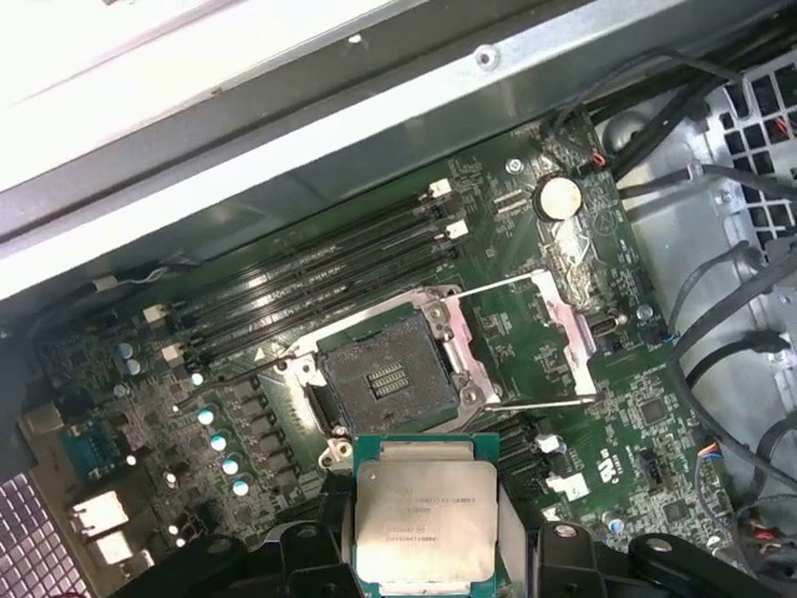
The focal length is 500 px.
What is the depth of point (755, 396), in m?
0.275
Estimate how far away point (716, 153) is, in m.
0.259
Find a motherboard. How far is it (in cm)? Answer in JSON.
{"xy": [407, 327], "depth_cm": 25.0}
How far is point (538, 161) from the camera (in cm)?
24.5
